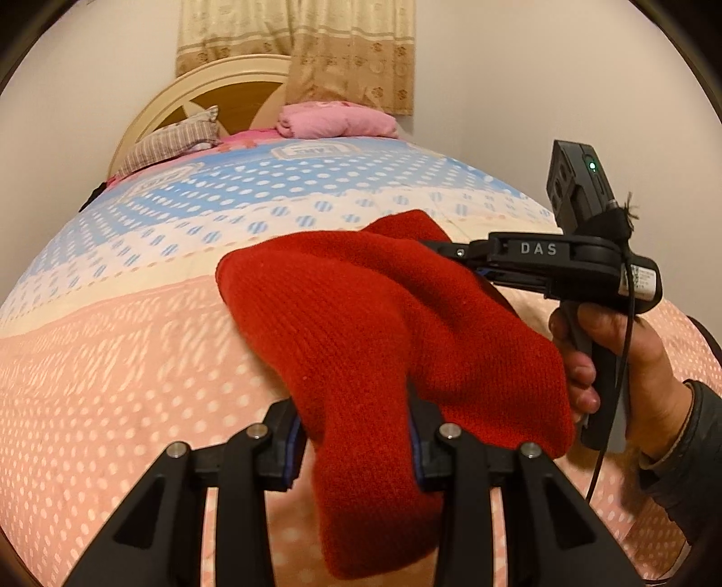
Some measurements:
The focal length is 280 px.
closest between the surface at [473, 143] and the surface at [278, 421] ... The surface at [278, 421]
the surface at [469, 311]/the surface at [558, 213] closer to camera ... The surface at [469, 311]
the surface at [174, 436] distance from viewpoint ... 160 millimetres
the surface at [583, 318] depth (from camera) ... 129 millimetres
